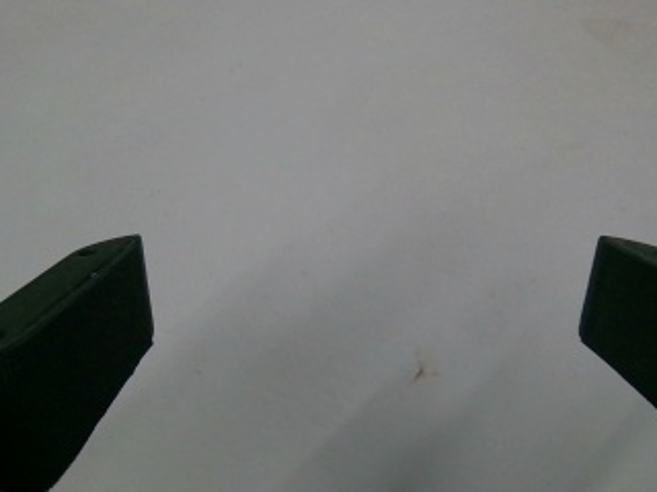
Q1. Is pixel (x=360, y=193) at less than 43 centimetres from the camera? (yes/no)
A1. Yes.

Q2. From the viewpoint of this shot, is pixel (x=261, y=318) under 9.4 centimetres away? (yes/no)
A2. No.

Q3. Checking: how far is pixel (x=298, y=273) from my camera right now? No need to be exact. Don't use digits.
A3. Seventeen centimetres.

Q4. I want to know how far pixel (x=452, y=46) is from the camera. No need to be exact. Don't use digits.
A4. Twenty-three centimetres.

Q5. Which is the far one, pixel (x=514, y=454) or pixel (x=450, y=277)?
A5. Pixel (x=450, y=277).

Q6. From the viewpoint of this shot, is pixel (x=434, y=449) under 5.9 centimetres away? (yes/no)
A6. No.

